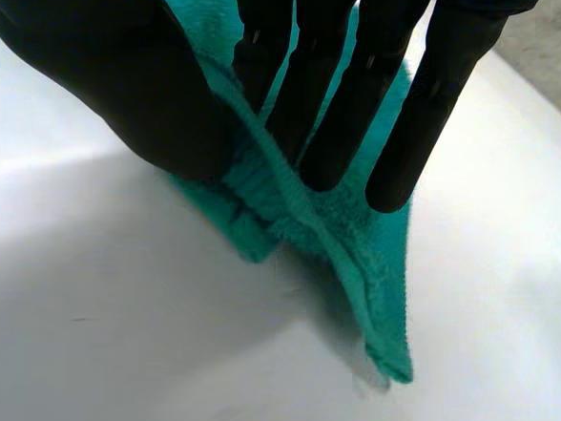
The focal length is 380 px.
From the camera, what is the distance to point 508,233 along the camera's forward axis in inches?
8.82

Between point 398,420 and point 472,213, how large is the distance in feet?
0.448

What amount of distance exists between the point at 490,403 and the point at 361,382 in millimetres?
60

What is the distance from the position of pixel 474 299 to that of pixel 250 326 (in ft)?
0.372

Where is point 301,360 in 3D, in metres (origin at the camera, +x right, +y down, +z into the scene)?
(0.007, 0.046, 0.117)

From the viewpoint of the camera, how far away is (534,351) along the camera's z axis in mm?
172

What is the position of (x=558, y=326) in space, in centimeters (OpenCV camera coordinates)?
(14.1, 5.9, 19.4)

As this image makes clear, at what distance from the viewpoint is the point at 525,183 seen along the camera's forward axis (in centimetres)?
28.2

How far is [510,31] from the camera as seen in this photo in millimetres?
516

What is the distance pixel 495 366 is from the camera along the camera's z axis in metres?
0.155

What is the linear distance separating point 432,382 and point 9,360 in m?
0.130

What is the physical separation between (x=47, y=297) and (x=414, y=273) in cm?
13.7

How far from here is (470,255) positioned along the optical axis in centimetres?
19.2

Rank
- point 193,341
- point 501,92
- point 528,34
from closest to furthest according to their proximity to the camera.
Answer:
point 193,341, point 501,92, point 528,34

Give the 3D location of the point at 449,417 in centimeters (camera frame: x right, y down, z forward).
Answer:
(5.9, 7.2, 13.3)

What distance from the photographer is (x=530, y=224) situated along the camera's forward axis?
0.246 meters

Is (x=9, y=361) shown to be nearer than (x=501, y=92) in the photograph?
Yes

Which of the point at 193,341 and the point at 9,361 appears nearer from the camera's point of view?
the point at 9,361

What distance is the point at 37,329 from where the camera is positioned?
3.62 inches

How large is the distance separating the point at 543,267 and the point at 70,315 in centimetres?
24.2

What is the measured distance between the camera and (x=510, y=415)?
14.6 cm

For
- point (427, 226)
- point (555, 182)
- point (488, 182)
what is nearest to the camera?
point (427, 226)
